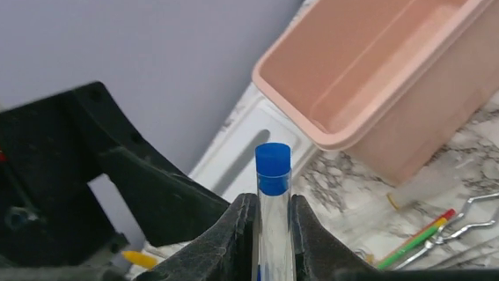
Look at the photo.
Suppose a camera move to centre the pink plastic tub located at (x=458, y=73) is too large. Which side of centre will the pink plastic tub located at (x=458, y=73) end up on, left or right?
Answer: Left.
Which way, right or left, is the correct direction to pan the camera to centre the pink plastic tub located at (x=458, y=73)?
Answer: Right.
